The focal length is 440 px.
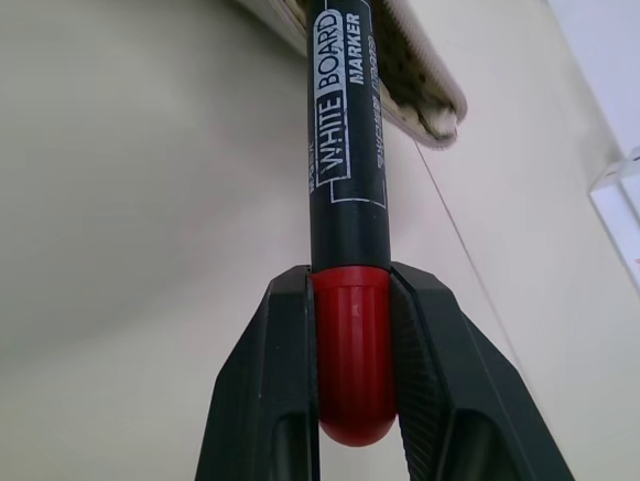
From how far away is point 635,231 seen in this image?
0.405 meters

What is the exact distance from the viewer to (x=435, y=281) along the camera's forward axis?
82 millimetres

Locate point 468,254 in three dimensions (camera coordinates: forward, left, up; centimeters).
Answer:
(26.0, -8.8, -0.8)

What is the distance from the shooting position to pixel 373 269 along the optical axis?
86 millimetres

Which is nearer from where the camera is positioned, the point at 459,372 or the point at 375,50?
the point at 459,372

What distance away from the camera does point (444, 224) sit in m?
0.255

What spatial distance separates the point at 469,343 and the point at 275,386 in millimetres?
30

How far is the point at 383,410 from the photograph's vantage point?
76 mm

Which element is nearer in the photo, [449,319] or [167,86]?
[449,319]

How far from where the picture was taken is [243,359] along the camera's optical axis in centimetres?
6.5

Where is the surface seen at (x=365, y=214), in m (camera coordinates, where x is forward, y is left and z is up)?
(0.090, -0.009, 0.005)

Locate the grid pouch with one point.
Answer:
(422, 89)

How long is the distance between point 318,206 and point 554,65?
479mm

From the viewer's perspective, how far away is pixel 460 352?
0.065 meters

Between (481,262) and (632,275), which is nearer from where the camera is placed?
(481,262)

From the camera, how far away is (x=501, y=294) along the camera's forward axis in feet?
0.883

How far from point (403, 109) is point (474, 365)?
0.404 feet
